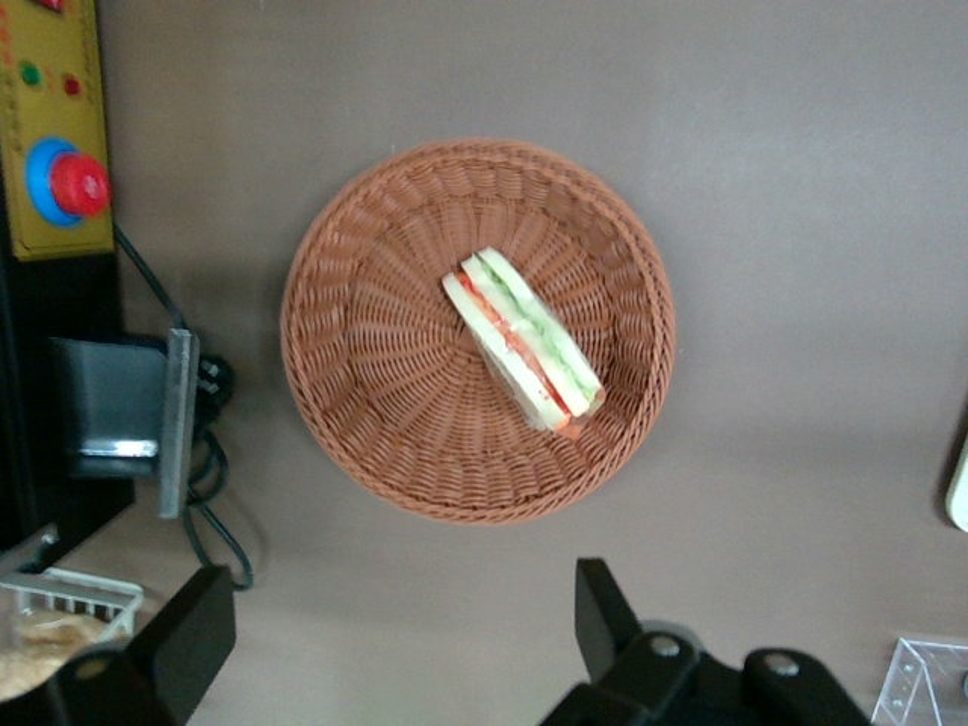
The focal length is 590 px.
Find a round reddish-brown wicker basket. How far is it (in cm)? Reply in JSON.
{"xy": [363, 409], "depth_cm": 49.5}
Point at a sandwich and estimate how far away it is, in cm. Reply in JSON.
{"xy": [525, 341], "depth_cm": 39.5}
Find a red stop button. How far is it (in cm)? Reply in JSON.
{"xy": [61, 182], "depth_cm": 38.7}
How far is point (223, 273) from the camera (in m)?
0.483
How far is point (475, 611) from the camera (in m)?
0.562
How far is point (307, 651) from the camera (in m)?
0.582
